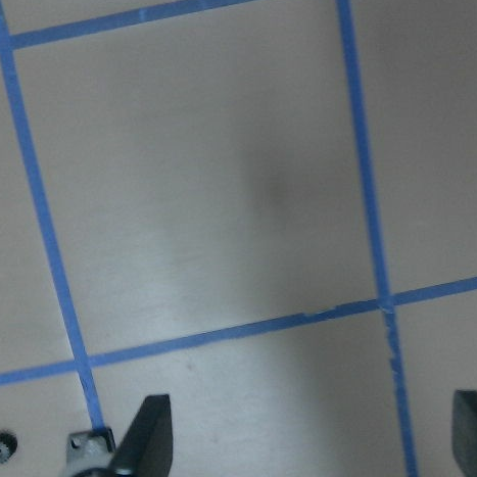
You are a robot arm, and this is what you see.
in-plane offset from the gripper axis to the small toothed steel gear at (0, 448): 225 millimeters to the left / 132 millimeters down
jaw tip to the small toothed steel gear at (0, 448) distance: 322 millimeters
